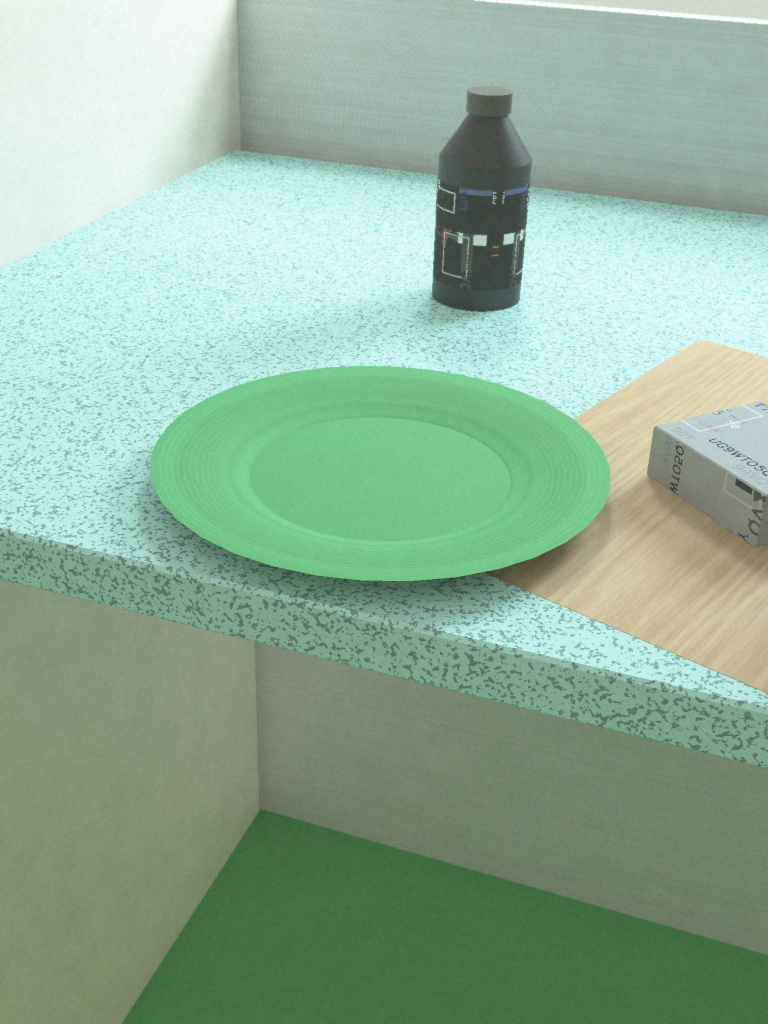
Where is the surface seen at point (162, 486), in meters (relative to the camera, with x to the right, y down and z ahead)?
(-0.107, -0.012, 0.599)

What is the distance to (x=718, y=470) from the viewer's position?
60.3 centimetres

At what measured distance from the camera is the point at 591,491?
60.9cm

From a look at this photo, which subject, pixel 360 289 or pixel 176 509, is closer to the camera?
pixel 176 509

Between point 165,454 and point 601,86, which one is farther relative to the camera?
point 601,86

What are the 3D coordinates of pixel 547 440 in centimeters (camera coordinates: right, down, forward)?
(8.7, -3.8, 66.1)

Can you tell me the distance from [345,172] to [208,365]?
46.6 centimetres

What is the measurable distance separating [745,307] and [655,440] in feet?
0.940

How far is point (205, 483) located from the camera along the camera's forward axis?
609 millimetres

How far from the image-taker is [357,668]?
1.502 m

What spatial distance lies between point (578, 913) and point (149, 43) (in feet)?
3.635

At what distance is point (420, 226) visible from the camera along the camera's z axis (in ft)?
3.357

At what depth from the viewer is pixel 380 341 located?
80.4 centimetres

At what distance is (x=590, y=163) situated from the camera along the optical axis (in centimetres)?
112.6

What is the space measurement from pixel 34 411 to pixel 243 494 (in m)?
0.163

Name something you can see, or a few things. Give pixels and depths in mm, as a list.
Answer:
- bottle [482,207]: 820 mm
- box [718,466]: 602 mm

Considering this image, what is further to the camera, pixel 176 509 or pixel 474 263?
pixel 474 263

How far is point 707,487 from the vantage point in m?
0.613
